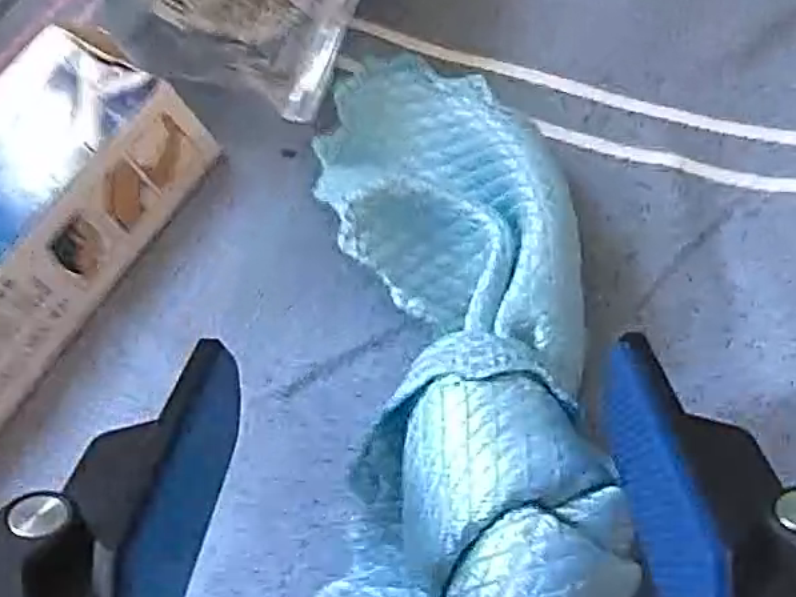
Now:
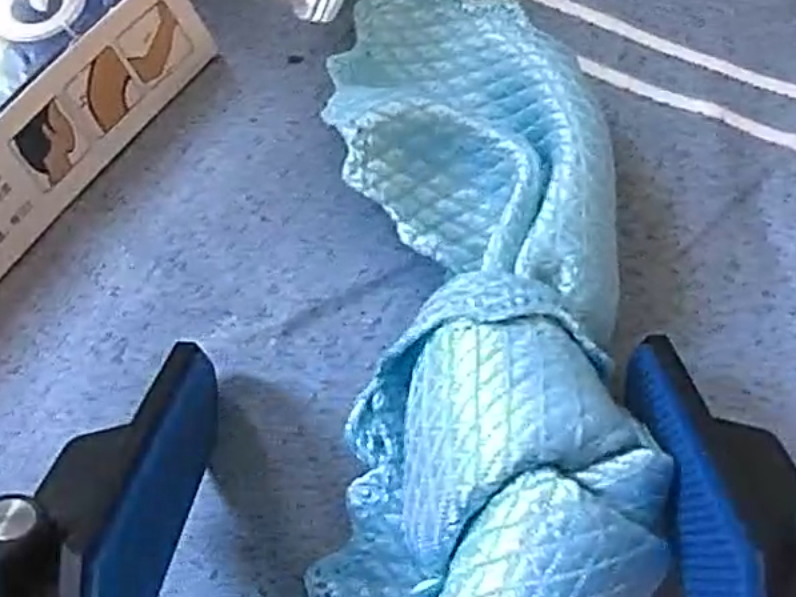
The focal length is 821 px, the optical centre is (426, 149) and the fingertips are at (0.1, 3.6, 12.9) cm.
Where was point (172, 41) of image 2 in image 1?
[179, 149]
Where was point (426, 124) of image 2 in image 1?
[406, 197]
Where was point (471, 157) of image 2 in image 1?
[449, 227]
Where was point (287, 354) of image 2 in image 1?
[291, 413]
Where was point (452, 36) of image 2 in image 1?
[426, 113]
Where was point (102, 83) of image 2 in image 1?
[120, 191]
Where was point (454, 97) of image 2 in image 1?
[430, 172]
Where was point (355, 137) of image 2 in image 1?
[346, 211]
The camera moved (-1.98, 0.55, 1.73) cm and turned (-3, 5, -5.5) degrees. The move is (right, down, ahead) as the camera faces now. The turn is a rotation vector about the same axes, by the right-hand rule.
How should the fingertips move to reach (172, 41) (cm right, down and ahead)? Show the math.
Same point in image 1: (179, 149)
Lens distortion: small
With the camera's turn undone = (179, 149) rotated by (3, -5, 5.5) degrees = (101, 77)
Parallax in x = 101 - 172 = -71 px
Pixels from centre = 101 - 426 = -325 px
Depth = (focal length * move right - pixels from centre * move ahead) / parallax = (821 * (-1.98) - (-325) * 1.73) / (-71) = (-1625.58 - (-562.25)) / (-71) = -1063.33 / (-71) = 15.0 cm
Right of the camera ~ -4.9 cm
Down from the camera ~ -2.1 cm
Offset = (right, down, depth) - fingertips = (-4.9, -2.1, 15.0) - (0.1, 3.6, 12.9) = (-5.0, -5.7, 2.1) cm
Between the fingers? no
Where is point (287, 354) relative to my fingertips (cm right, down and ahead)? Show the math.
Same point in image 1: (291, 413)
Lens distortion: small
With the camera's turn undone = (291, 413) rotated by (3, -5, 5.5) degrees = (196, 353)
Parallax in x = 196 - 287 = -91 px
Pixels from centre = 196 - 426 = -230 px
Depth = (focal length * move right - pixels from centre * move ahead) / parallax = (821 * (-1.98) - (-230) * 1.73) / (-91) = (-1625.58 - (-397.9)) / (-91) = -1227.68 / (-91) = 13.5 cm
Right of the camera ~ -2.4 cm
Down from the camera ~ 3.5 cm
Offset = (right, down, depth) - fingertips = (-2.4, 3.5, 13.5) - (0.1, 3.6, 12.9) = (-2.5, -0.1, 0.6) cm
Between the fingers? maybe
